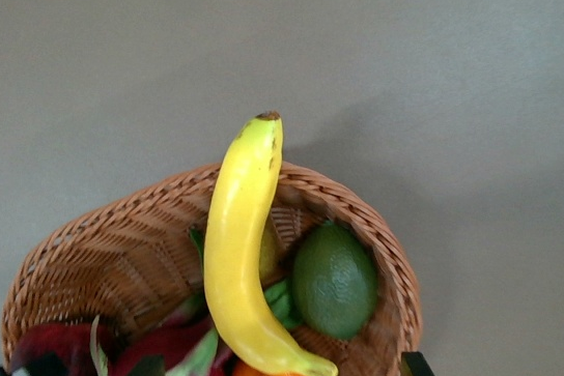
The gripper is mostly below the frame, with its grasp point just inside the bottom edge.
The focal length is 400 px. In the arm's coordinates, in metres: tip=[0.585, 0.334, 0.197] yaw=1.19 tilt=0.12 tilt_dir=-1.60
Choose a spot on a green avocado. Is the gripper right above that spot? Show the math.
Green avocado: at (334, 280)
Spot straight below the gripper: (313, 269)
Offset right in the picture ≈ 0.016 m
Offset up in the picture ≈ -0.007 m
Picture right, in the arm's axes = (cos(yaw), sin(yaw)) = (cos(1.19), sin(1.19)) = (0.372, 0.928)
Picture up, in the arm's axes = (-sin(yaw), cos(yaw)) = (-0.928, 0.372)
Move = offset right · picture right + offset up · picture up = 0.016 · (0.372, 0.928) + (-0.007) · (-0.928, 0.372) = (0.012, 0.012) m
New position = tip + move = (0.585, 0.334) + (0.012, 0.012) = (0.597, 0.346) m
Distance to move = √(0.012² + 0.012²) = 0.017 m
Lined up (within 0.02 m)? 0.017 < 0.02, so yes
